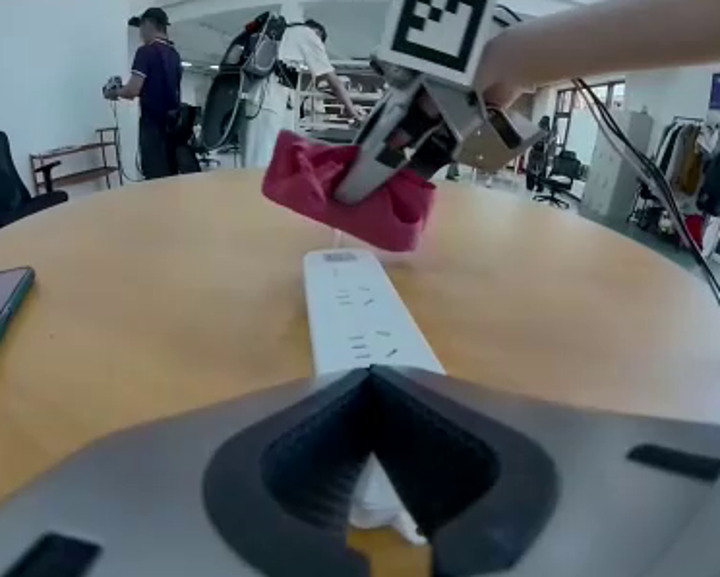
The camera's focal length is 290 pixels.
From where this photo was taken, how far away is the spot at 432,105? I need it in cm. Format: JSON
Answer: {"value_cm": 18.5}
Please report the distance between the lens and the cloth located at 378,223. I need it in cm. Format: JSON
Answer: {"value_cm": 26.1}
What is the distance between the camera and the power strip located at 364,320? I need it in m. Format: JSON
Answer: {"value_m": 0.173}
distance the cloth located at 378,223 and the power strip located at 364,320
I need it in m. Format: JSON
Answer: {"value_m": 0.118}
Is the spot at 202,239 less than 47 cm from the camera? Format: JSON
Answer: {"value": true}
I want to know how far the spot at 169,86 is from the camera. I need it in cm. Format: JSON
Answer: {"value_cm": 128.6}
